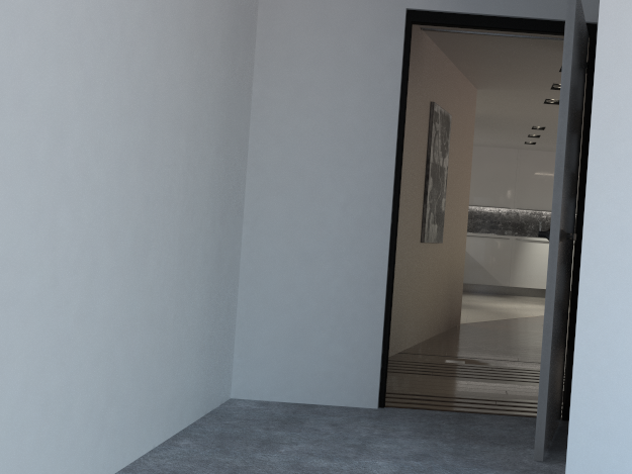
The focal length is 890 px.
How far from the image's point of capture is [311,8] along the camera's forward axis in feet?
15.5

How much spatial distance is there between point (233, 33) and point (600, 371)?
2.40m

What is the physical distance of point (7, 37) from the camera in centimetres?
245

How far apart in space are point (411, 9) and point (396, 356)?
9.49ft

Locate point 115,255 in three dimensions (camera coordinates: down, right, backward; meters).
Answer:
(0.06, -0.67, -3.21)

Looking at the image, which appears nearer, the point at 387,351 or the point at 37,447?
the point at 37,447

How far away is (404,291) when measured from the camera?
692 centimetres

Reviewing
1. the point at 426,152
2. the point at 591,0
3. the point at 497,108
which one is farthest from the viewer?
the point at 497,108

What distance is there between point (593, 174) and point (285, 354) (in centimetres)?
221

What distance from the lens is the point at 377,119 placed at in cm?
466

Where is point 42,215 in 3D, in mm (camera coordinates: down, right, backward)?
(-59, -751, -2692)

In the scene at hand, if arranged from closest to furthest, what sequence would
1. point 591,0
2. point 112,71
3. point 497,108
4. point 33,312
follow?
point 33,312, point 112,71, point 591,0, point 497,108

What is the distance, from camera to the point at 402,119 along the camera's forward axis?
4.66 metres

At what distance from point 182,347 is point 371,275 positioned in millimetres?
1126

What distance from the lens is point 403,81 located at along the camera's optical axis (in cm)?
466

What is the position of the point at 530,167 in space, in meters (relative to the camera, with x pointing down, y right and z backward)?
(-1.20, 3.63, -14.87)

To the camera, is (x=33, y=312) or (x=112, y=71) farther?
(x=112, y=71)

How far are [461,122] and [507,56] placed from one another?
1256 millimetres

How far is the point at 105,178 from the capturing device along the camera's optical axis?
121 inches

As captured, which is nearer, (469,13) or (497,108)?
(469,13)

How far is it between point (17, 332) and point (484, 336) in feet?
20.4

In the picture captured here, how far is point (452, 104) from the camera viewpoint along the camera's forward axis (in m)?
8.14

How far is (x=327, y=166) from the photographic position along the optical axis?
15.4 feet
